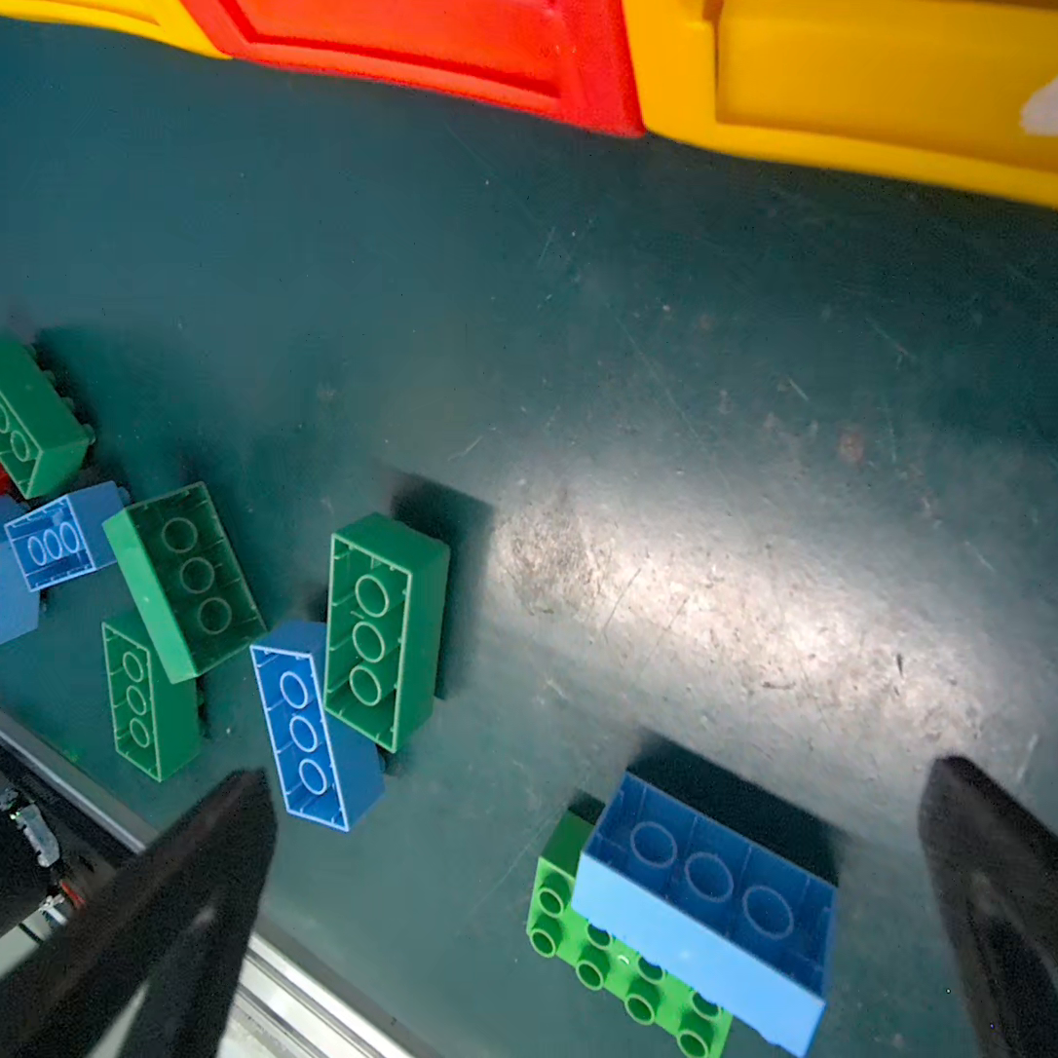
Hey, the place where the green brick at 182,573 is: how would the green lego at 390,564 have to move to get there, in the camera's left/right, up/down and forward/back? Round it.
10 centimetres left / 1 centimetre down / 6 centimetres forward
In the wrist camera image, does the light blue brick at 715,905 need to be moved right or left to be at the green brick at 182,573?
left
Image-space vertical direction needed to move the green lego at 390,564 onto the light blue brick at 715,905: up or down?
down
depth relative to the camera, the light blue brick at 715,905 vs the green brick at 182,573: farther or closer?
closer
